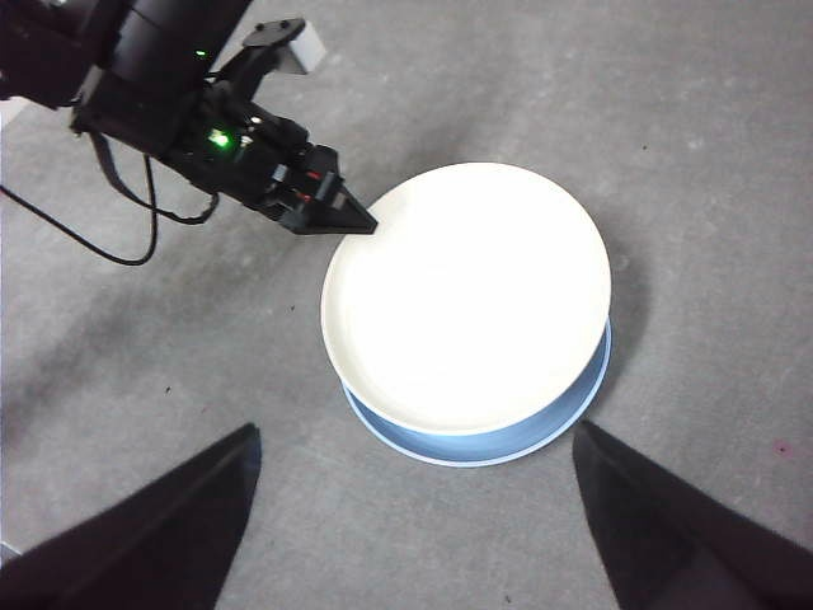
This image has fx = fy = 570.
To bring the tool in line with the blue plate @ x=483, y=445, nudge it right.
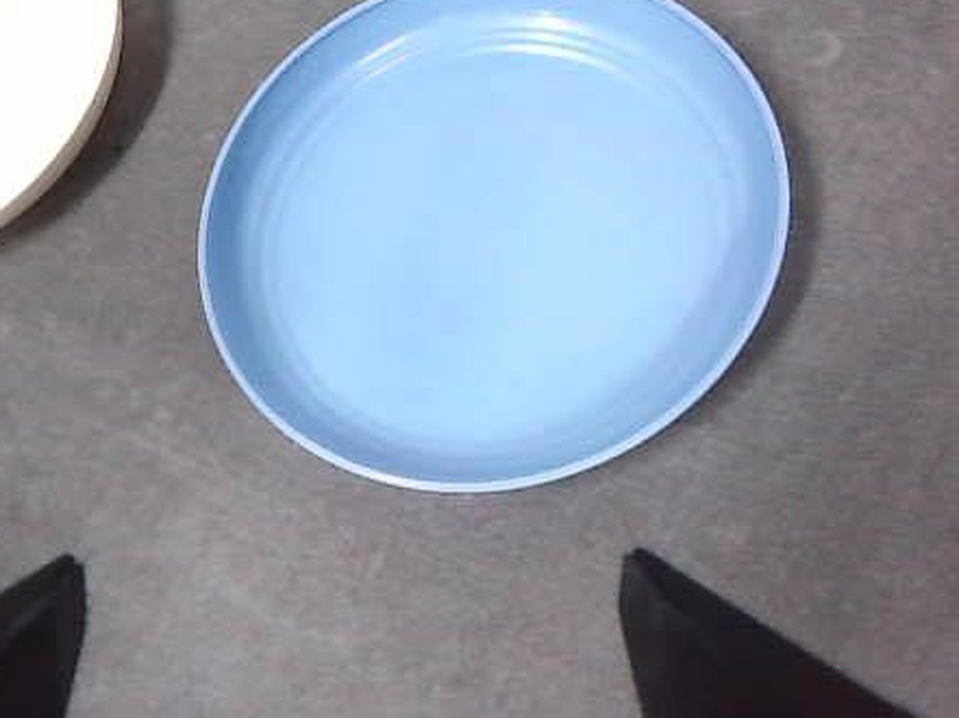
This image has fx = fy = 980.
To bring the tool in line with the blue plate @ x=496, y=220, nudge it right.
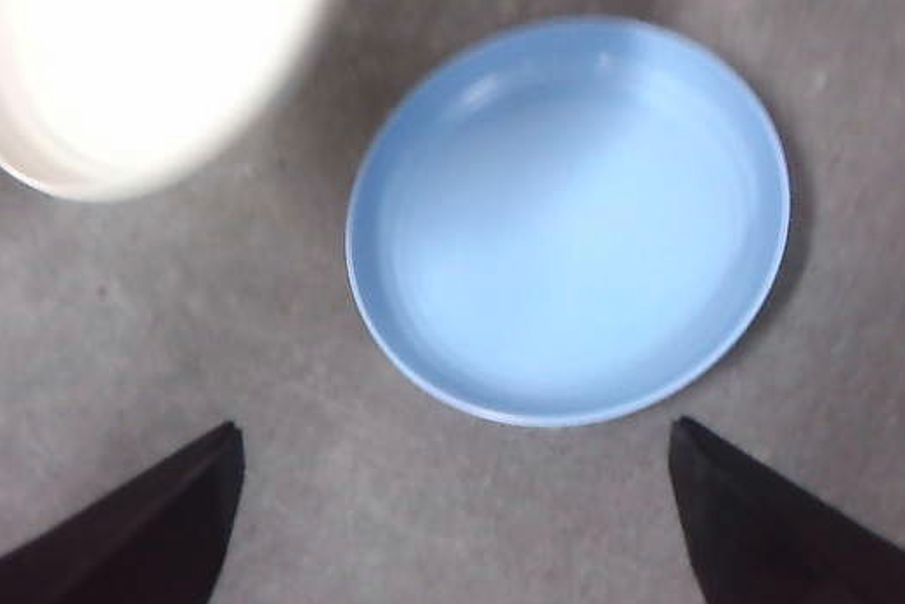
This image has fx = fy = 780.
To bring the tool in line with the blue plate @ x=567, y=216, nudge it right.
